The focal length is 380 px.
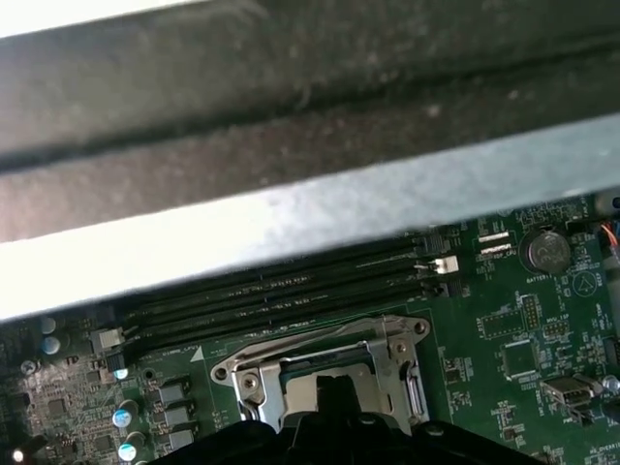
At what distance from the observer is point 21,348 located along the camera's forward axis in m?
0.173

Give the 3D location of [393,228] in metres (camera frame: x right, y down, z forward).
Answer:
(0.006, -0.001, 0.029)

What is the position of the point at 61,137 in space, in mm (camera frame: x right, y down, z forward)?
(-17, -7, 26)

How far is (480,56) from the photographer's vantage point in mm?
28

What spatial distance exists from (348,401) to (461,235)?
102 millimetres

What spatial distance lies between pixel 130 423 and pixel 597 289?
234 millimetres

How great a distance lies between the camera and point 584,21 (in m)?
0.028

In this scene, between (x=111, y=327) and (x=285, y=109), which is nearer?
(x=285, y=109)

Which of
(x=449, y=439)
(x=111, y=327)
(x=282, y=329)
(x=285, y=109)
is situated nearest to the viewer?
(x=285, y=109)

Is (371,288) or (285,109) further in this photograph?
(371,288)

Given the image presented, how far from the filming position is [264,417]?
0.173 m

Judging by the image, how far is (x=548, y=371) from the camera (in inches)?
7.38

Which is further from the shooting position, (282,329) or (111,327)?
(282,329)

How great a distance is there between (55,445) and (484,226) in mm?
226

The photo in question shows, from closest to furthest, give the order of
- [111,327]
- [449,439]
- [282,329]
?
[449,439], [111,327], [282,329]

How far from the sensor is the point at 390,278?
0.179m

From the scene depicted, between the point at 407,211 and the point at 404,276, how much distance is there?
15.6 centimetres

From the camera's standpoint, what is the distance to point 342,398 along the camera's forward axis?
12.4cm

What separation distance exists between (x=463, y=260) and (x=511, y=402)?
0.074 metres

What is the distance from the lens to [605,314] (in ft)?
0.621

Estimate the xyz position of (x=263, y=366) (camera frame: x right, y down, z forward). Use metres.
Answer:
(-0.022, 0.059, 0.173)

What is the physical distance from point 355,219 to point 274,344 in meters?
0.159

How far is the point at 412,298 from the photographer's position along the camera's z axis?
0.600 ft
